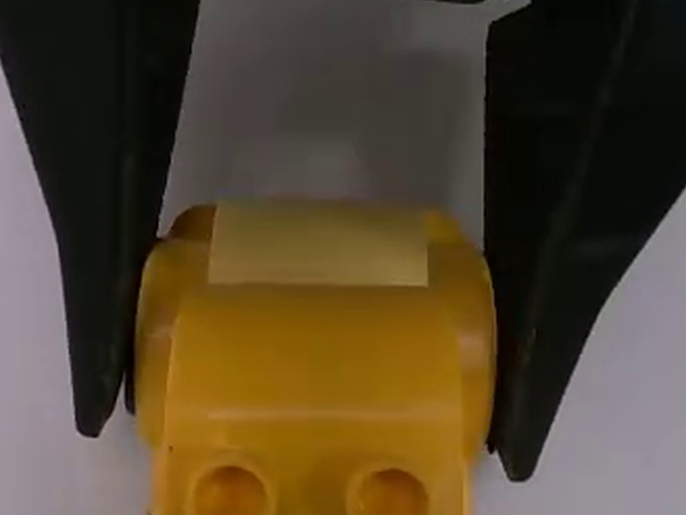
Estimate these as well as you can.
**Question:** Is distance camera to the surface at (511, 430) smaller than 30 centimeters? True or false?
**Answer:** True.

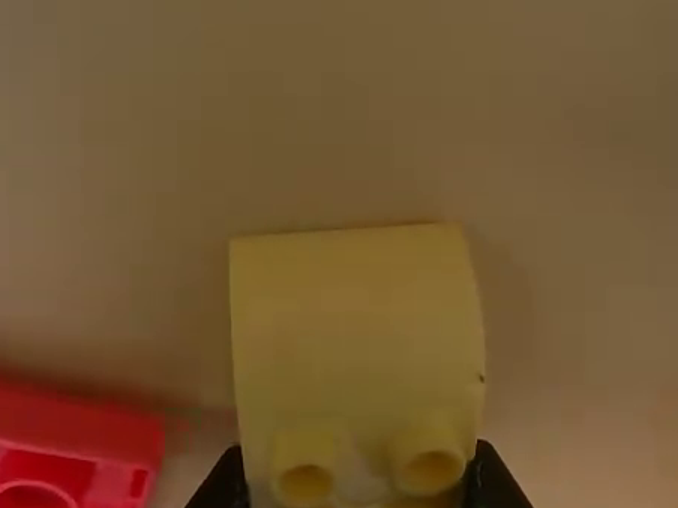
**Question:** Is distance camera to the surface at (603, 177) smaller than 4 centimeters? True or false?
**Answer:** False.

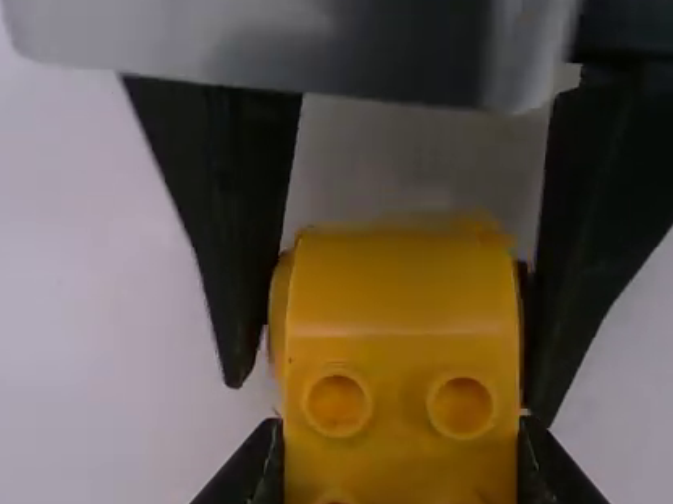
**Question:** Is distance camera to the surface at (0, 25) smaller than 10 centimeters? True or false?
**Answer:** False.

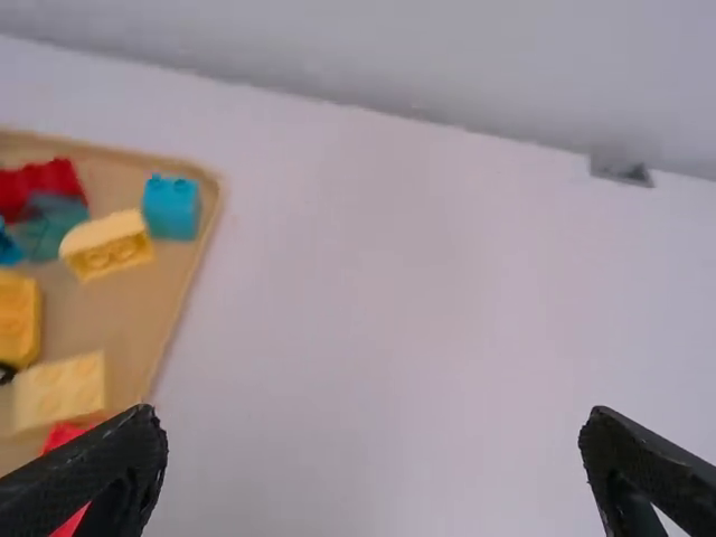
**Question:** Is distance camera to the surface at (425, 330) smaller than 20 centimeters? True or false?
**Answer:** False.

